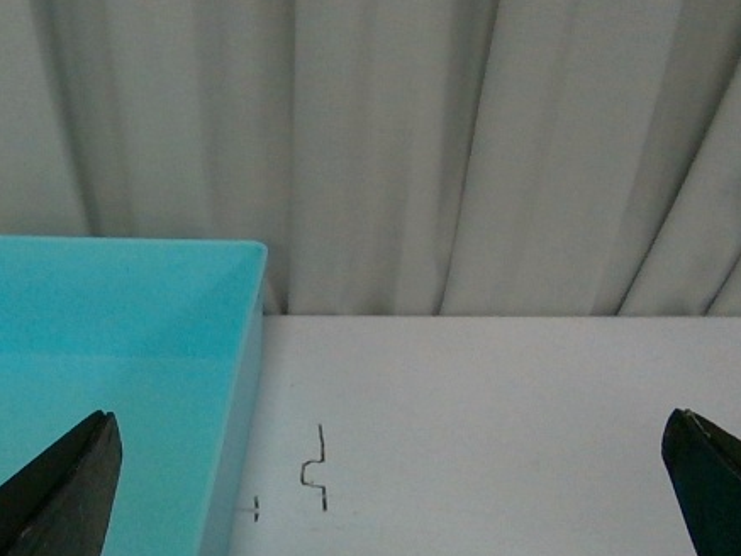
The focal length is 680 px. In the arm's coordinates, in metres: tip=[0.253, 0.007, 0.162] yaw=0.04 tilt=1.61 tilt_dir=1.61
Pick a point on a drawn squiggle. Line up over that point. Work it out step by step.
Drawn squiggle: at (324, 497)
Spot straight below the gripper: below the image
Error right in the image ≈ 0.000 m
Error up in the image ≈ 0.221 m
Image right, in the arm's axes = (cos(yaw), sin(yaw)) = (cos(0.04), sin(0.04)) = (0.999, 0.040)
Image up, in the arm's axes = (-sin(yaw), cos(yaw)) = (-0.040, 0.999)
Move = error right * image right + error up * image up = 0.000 * (0.999, 0.040) + 0.221 * (-0.040, 0.999) = (-0.009, 0.221) m
Target = tip + move = (0.253, 0.007) + (-0.009, 0.221) = (0.244, 0.228) m
Distance to move = sqrt((-0.009)^2 + 0.221^2) = 0.221 m
Already lined up (within 0.02 m)? 0.221 >= 0.02, so no
